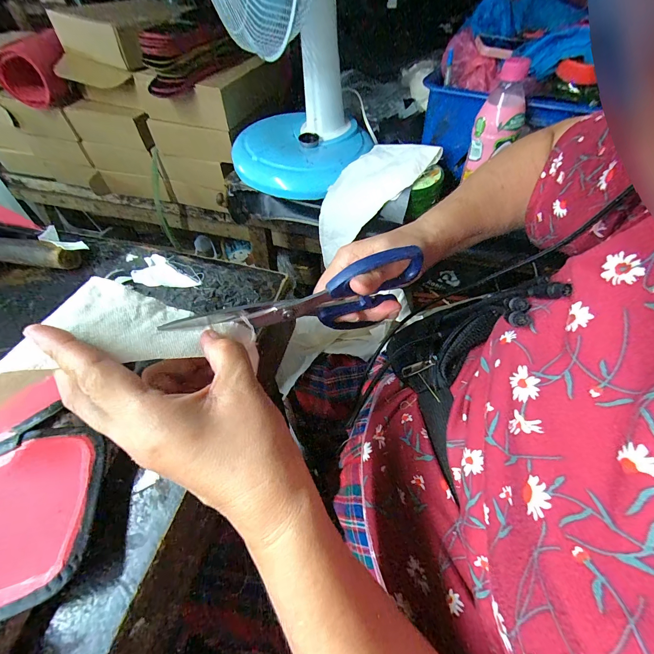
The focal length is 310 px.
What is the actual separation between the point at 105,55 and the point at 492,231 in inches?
36.51

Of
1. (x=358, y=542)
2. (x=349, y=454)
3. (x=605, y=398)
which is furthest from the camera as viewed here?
(x=349, y=454)

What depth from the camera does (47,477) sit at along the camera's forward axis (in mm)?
199

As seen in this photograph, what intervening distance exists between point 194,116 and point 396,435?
0.74 m

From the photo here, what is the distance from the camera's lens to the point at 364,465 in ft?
0.92

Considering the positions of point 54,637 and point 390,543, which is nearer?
point 54,637

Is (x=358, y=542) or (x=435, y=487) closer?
(x=435, y=487)

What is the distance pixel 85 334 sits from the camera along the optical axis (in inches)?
6.83

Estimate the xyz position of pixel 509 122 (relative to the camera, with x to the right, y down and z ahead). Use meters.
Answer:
(0.234, -0.262, 0.400)

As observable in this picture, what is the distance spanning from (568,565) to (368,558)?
16.9cm

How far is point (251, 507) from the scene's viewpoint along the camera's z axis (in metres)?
0.15

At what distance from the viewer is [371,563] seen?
10.07 inches

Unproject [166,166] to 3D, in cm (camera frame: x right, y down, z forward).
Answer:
(-40.5, -40.4, 78.8)

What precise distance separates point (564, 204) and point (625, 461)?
216mm

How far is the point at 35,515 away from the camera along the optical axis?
0.19 meters

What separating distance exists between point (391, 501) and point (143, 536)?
177mm

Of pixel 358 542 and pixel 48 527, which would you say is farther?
pixel 358 542

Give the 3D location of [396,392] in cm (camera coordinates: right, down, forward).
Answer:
(7.1, 6.7, 31.9)

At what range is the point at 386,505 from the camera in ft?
0.83

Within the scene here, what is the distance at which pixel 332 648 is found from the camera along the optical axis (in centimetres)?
14.1

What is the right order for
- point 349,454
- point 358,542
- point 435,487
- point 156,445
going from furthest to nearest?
point 349,454 > point 358,542 > point 435,487 > point 156,445

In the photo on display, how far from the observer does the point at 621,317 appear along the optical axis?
6.75 inches

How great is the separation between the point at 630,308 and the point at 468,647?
0.23 metres
